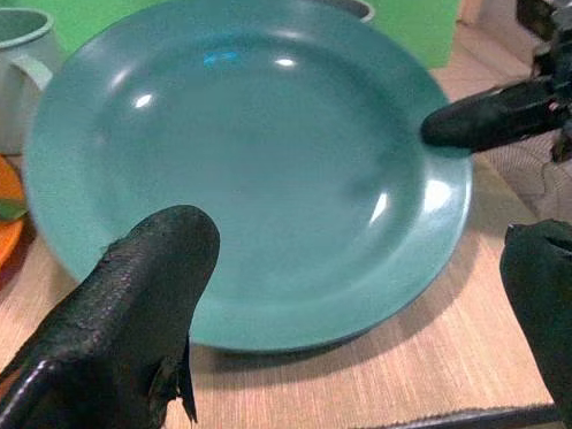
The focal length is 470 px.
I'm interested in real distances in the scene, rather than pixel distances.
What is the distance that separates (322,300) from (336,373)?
3.2 centimetres

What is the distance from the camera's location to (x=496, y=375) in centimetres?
19.3

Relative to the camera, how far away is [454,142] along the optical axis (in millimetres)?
246

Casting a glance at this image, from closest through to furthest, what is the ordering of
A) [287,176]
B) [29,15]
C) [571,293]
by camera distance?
[571,293]
[287,176]
[29,15]

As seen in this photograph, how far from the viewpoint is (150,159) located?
25.8cm

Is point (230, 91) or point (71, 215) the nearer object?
point (71, 215)

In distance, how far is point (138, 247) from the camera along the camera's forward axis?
0.078m

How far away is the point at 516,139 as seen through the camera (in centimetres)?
23.5

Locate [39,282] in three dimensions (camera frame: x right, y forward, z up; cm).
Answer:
(-11.7, 23.1, -3.2)

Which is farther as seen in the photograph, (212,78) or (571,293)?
(212,78)

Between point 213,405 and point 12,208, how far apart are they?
15.3 centimetres

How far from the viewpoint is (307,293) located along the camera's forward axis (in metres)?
0.217

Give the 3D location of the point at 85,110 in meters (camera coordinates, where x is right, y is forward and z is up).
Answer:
(-0.104, 0.250, 0.054)

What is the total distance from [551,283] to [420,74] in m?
0.216

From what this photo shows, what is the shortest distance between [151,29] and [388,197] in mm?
165

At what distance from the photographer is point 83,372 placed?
0.193 feet

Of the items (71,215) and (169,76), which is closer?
(71,215)

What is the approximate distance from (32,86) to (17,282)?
0.121m

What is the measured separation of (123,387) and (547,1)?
24.6 centimetres

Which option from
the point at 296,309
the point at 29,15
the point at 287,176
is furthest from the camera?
the point at 29,15

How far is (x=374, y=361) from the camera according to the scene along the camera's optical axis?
0.658 feet

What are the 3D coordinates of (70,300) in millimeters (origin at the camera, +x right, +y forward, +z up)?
(-29, 67, -12)

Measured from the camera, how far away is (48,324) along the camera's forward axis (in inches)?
2.48
